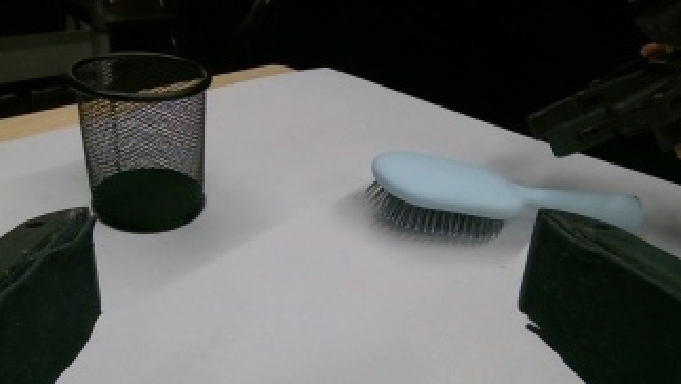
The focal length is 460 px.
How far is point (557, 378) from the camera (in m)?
0.25
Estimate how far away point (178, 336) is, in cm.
24.7
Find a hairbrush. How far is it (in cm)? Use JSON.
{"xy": [454, 184], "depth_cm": 34.0}
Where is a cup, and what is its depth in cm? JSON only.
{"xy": [140, 144], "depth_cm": 27.9}
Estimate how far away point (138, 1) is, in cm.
206.3
